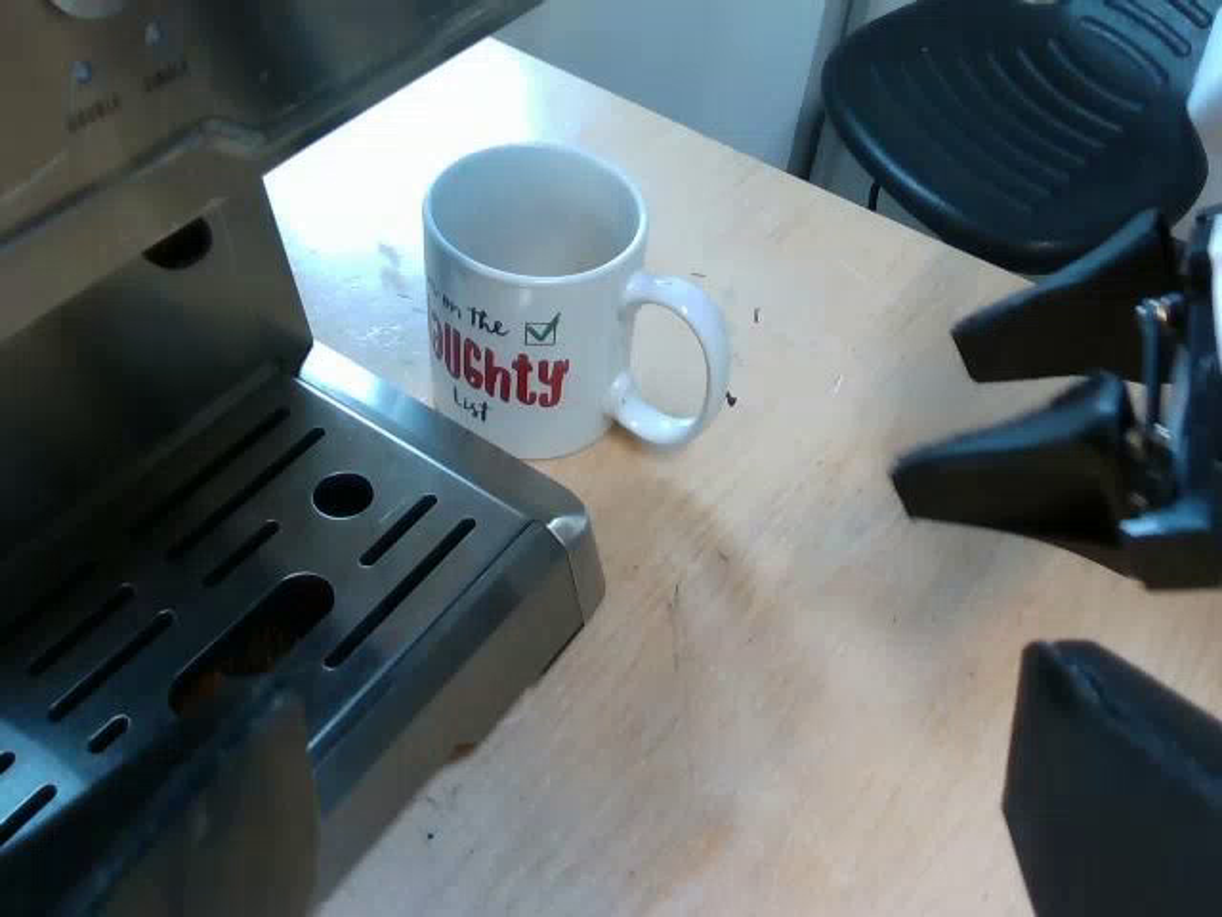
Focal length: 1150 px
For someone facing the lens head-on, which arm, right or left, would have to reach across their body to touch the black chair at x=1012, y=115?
right
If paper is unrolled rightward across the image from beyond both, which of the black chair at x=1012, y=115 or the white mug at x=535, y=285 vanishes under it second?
the black chair
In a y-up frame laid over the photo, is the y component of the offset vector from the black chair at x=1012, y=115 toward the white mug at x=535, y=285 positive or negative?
negative
